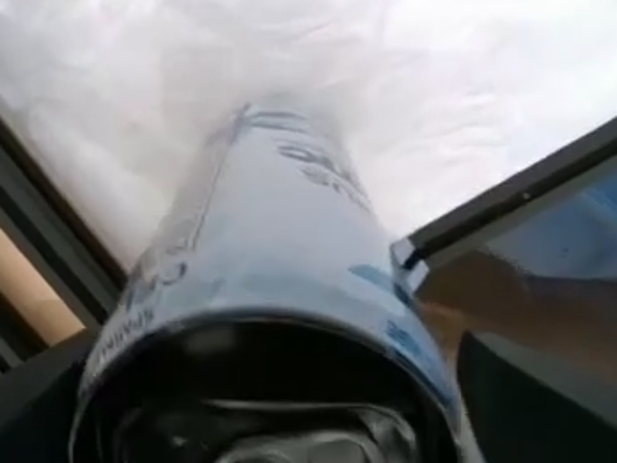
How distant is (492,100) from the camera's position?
0.217 metres

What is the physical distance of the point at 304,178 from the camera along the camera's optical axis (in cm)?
13.0

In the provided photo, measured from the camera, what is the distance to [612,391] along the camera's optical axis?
3.30 inches

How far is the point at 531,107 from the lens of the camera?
21.9cm

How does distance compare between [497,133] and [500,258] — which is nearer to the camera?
[497,133]

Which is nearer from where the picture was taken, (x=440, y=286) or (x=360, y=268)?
(x=360, y=268)

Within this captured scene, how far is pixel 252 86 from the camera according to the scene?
21.0 cm

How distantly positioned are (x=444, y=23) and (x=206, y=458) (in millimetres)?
171

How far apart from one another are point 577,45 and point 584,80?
13 mm

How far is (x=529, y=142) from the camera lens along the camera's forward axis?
22.4 centimetres

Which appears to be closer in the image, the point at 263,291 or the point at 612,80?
the point at 263,291

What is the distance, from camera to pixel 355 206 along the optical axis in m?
0.128

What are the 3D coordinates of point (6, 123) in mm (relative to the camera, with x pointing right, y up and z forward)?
(-118, 43, 209)

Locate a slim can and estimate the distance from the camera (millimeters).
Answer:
[263, 302], 76 millimeters

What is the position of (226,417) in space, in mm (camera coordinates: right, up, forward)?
(-12, -27, 82)

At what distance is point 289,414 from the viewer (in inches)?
3.23

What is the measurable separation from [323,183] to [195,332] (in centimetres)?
6.2

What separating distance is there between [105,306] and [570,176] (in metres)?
0.185
